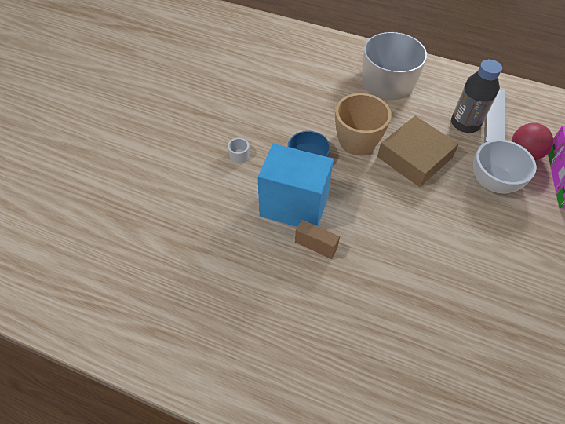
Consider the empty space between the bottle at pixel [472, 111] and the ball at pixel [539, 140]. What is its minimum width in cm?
4.9
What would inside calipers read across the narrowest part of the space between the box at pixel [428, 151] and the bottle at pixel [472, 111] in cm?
5.5
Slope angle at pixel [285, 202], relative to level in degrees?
90
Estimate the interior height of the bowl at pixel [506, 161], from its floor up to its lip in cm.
3.9
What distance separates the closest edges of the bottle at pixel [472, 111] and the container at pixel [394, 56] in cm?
7.4
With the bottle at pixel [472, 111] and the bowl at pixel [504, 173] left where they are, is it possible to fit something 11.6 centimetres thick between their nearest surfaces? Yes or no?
no
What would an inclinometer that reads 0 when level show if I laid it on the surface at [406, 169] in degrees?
90
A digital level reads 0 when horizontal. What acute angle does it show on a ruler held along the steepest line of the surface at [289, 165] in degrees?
0
